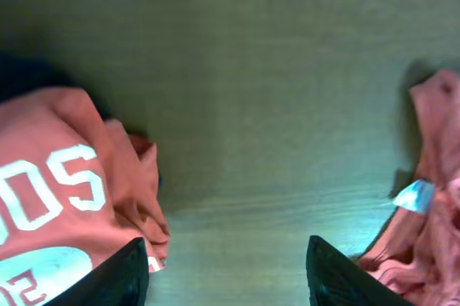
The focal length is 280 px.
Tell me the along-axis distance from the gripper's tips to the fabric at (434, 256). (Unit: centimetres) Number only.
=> 14.5
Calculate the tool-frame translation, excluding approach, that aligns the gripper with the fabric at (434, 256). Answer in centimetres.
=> right: 22.0; down: 15.7
